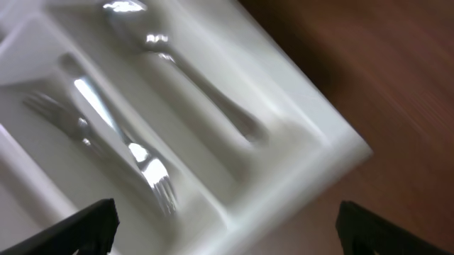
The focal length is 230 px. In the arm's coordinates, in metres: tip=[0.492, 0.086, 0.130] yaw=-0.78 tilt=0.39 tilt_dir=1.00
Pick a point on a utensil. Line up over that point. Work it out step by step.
Utensil: pixel (135, 20)
Going straight down, the gripper lands at: (237, 155)
Error right in the picture ≈ -0.104 m
Error up in the picture ≈ 0.135 m
Picture right, in the arm's axes = (cos(yaw), sin(yaw)) = (cos(-0.78), sin(-0.78)) = (0.711, -0.703)
Picture up, in the arm's axes = (-sin(yaw), cos(yaw)) = (0.703, 0.711)
Move = error right × picture right + error up × picture up = -0.104 × (0.711, -0.703) + 0.135 × (0.703, 0.711) = (0.021, 0.169) m
Target = tip + move = (0.492, 0.086) + (0.021, 0.169) = (0.513, 0.255) m
Length of the move = √(0.021² + 0.169²) = 0.170 m
Lined up before the move (within 0.02 m)? 0.170 ≥ 0.02, so no
